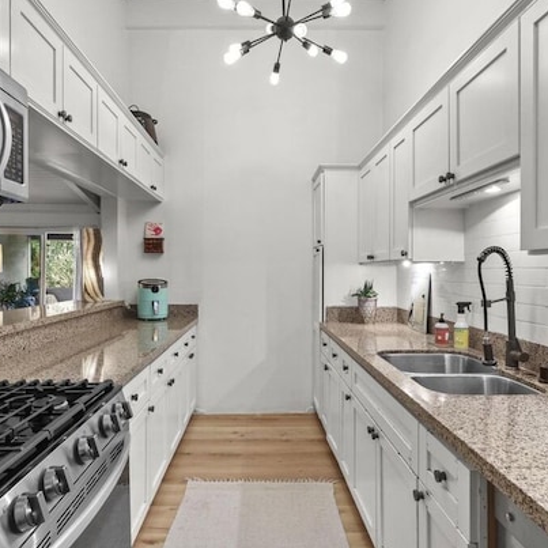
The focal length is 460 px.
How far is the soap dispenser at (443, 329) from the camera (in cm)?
255.7
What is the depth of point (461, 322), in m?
2.406
